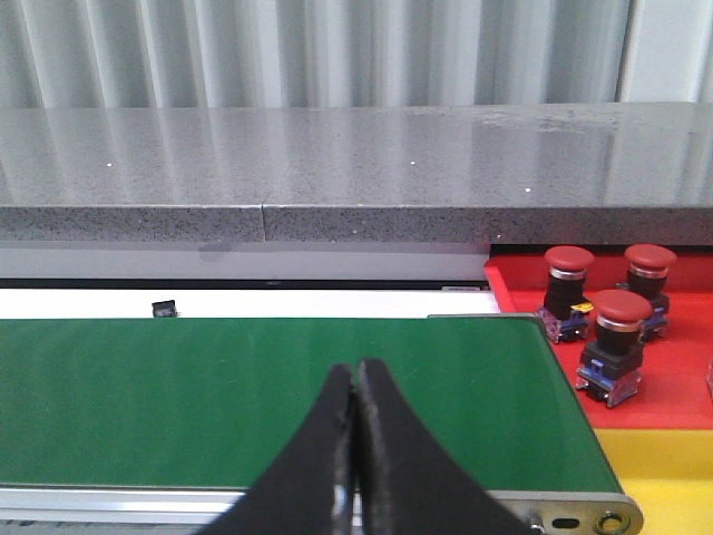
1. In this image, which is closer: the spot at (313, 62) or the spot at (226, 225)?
the spot at (226, 225)
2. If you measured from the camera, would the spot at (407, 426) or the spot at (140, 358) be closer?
the spot at (407, 426)
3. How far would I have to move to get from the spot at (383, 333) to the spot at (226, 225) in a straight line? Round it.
24 cm
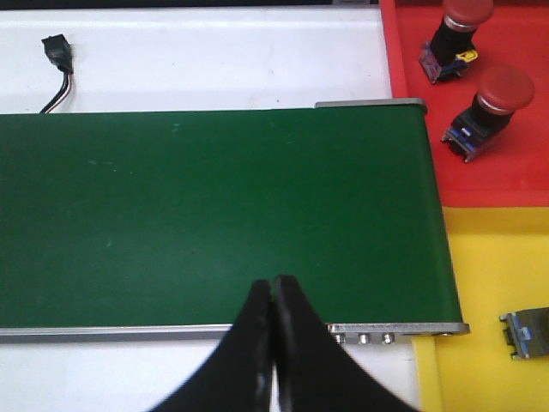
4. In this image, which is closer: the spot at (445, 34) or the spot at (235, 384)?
the spot at (235, 384)
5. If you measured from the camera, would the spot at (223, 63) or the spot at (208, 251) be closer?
the spot at (208, 251)
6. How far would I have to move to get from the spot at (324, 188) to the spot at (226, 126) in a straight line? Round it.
8 cm
